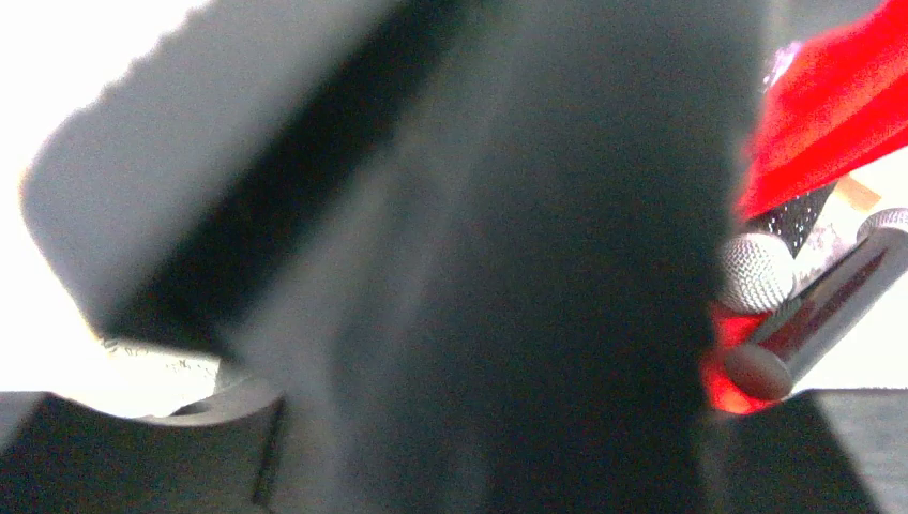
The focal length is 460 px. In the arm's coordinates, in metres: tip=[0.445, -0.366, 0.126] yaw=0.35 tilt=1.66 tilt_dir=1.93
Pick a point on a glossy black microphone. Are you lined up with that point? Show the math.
Glossy black microphone: at (815, 318)
Where the gripper would land if it went straight down: (433, 434)
Error right in the image ≈ 0.219 m
Error up in the image ≈ 0.073 m
Image right, in the arm's axes = (cos(yaw), sin(yaw)) = (cos(0.35), sin(0.35)) = (0.939, 0.343)
Image up, in the arm's axes = (-sin(yaw), cos(yaw)) = (-0.343, 0.939)
Move = error right × image right + error up × image up = 0.219 × (0.939, 0.343) + 0.073 × (-0.343, 0.939) = (0.181, 0.144) m
Target = tip + move = (0.445, -0.366) + (0.181, 0.144) = (0.626, -0.222) m
Distance to move = √(0.181² + 0.144²) = 0.231 m
Lined up (within 0.02 m)? 0.231 ≥ 0.02, so no
